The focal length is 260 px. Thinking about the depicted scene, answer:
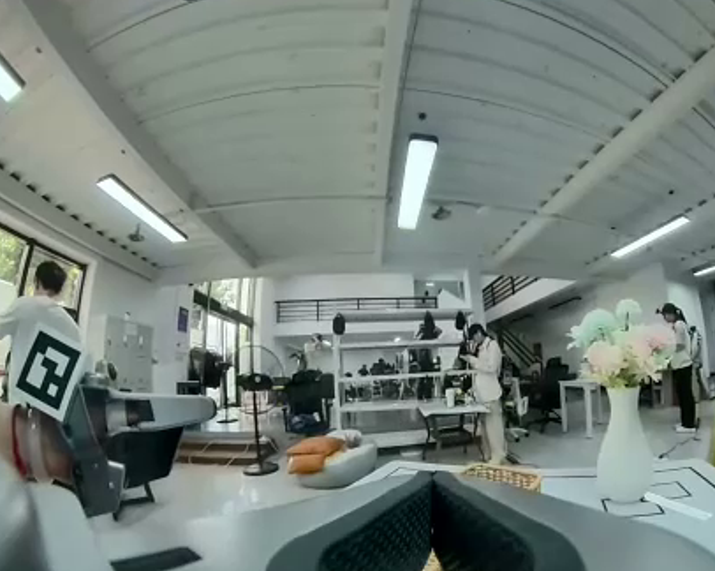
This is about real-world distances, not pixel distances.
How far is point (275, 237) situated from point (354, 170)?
167.3 cm

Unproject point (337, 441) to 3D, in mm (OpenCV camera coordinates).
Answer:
(-291, 1656, 2625)

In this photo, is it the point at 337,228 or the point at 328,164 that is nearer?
the point at 328,164

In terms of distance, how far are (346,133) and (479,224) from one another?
2.087 meters

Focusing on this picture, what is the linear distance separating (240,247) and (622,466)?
4170 millimetres

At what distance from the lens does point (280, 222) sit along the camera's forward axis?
347.4 centimetres

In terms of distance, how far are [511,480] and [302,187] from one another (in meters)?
2.976

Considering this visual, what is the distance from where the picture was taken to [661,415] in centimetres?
197.8

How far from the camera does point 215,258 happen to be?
431.0cm

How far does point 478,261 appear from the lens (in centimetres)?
407.8

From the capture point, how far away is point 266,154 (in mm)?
2393

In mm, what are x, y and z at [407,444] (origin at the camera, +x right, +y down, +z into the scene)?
(574, 2063, 3027)

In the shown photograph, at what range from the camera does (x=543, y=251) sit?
364.7 centimetres

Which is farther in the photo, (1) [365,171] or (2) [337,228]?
(2) [337,228]

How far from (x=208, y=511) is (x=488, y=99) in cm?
389.6

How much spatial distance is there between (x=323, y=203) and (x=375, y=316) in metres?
1.546

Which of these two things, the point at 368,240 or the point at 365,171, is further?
the point at 368,240

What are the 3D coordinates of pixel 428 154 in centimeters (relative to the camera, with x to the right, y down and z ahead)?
(46.1, -95.0, 182.5)

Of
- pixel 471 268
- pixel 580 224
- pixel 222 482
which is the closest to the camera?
pixel 222 482

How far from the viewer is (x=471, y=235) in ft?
11.772

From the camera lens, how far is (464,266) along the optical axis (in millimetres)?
4082

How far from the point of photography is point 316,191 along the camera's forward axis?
2885 mm

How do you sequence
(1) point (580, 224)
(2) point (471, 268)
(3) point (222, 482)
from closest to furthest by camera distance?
(3) point (222, 482) → (1) point (580, 224) → (2) point (471, 268)
